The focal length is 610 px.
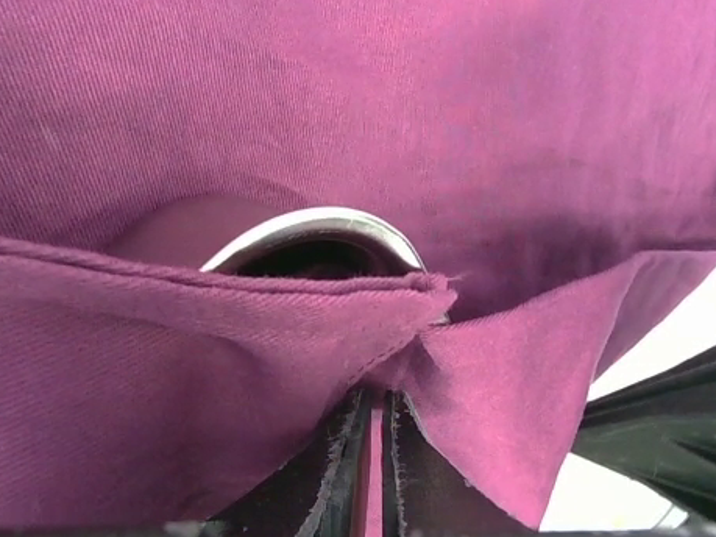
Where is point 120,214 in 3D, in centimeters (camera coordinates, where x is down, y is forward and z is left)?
(-1.1, 12.7, 4.7)

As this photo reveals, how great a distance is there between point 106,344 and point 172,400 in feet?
0.063

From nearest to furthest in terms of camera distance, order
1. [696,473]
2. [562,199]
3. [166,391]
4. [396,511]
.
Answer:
[396,511]
[166,391]
[696,473]
[562,199]

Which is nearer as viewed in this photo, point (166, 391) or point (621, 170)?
point (166, 391)

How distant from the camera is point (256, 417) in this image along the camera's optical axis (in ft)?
0.402

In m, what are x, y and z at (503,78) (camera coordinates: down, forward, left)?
(-0.056, 0.178, -0.043)

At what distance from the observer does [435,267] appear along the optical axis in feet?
0.609

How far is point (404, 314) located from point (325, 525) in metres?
0.041

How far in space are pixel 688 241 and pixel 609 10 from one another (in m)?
0.132

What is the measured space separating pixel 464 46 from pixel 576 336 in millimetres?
86

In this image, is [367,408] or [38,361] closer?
[38,361]

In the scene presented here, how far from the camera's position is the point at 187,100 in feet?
0.418

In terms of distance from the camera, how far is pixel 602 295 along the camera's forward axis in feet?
0.577

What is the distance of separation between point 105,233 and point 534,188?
13.6cm

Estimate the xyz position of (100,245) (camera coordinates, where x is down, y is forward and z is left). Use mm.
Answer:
(-4, 126, 51)

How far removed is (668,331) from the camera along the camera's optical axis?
1.036ft

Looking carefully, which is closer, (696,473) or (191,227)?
(191,227)

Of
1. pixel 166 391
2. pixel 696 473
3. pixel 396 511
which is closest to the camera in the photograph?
pixel 396 511

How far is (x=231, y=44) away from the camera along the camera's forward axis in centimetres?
12.9

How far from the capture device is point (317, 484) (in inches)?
3.44

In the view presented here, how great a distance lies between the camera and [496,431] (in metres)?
0.160

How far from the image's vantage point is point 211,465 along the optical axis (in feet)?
0.413

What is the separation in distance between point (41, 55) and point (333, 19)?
0.198 ft
